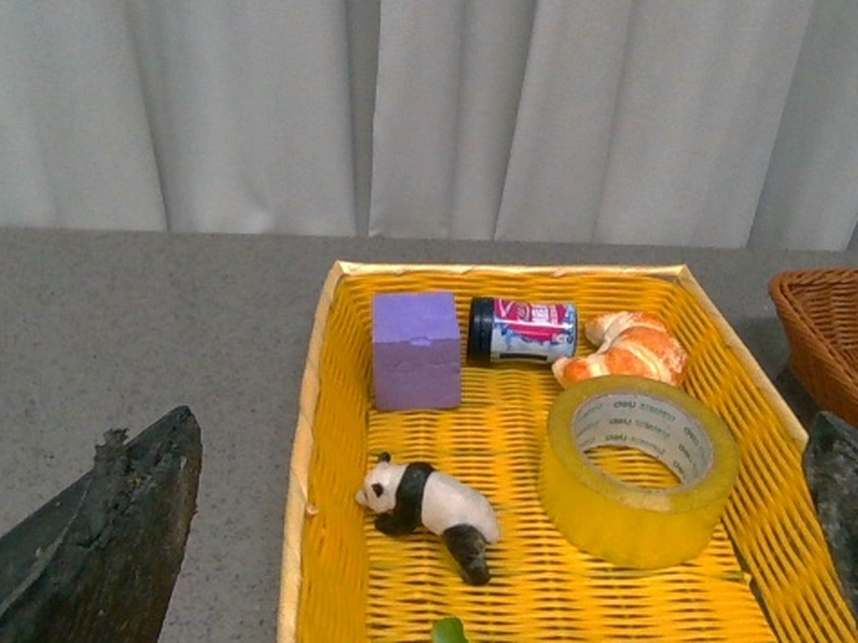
If the robot kept only the left half of the image, would the part of the basket at x=753, y=613 still be visible? -> no
Suppose the image is cut in two down the middle and only the left piece is saved. Is the part of the basket at x=753, y=613 in the saved piece? -> no
If something struck the tape at x=641, y=527 on its left as seen in the photo, would the tape at x=641, y=527 move toward the middle or the edge of the frame? -> the edge
